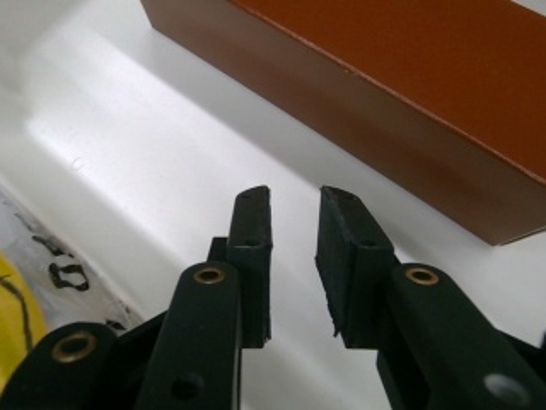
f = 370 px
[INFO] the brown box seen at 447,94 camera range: 108 millimeters
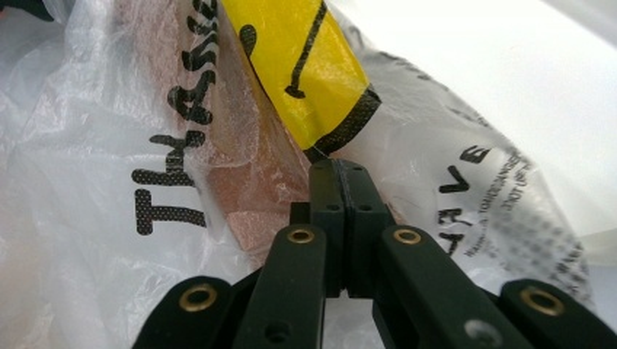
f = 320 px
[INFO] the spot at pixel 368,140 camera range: 146 millimeters
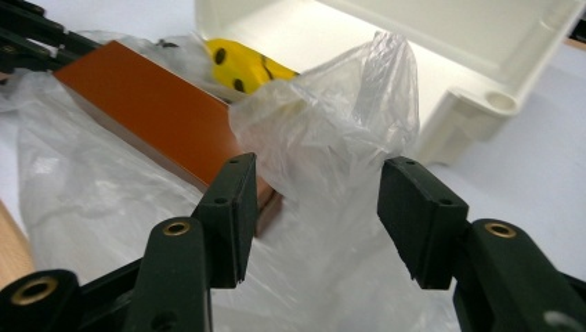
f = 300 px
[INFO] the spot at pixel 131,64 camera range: 221 millimeters
